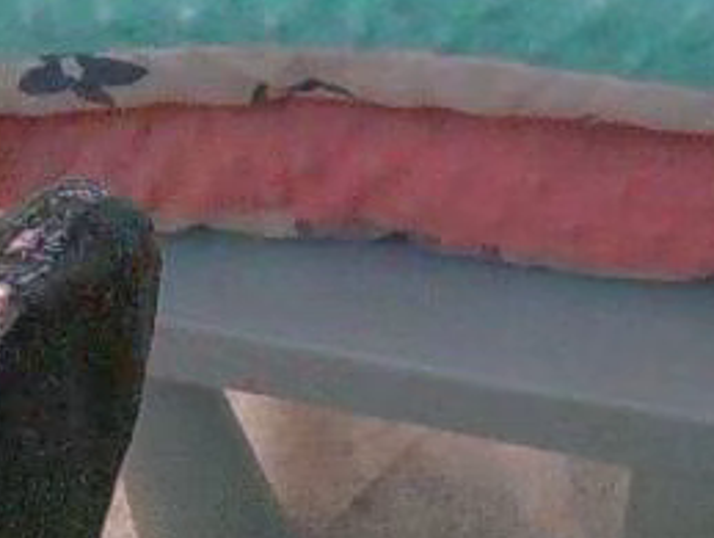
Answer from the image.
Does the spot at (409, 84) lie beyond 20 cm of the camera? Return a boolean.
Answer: True
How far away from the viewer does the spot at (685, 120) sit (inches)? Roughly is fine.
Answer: Approximately 12 in.
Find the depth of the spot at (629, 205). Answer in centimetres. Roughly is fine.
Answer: I'd say 35 cm.
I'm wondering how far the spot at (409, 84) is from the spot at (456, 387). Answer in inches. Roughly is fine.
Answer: About 5 in.
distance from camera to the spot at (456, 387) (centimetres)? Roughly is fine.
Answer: Looks like 41 cm.
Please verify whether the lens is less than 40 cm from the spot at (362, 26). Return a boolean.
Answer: True
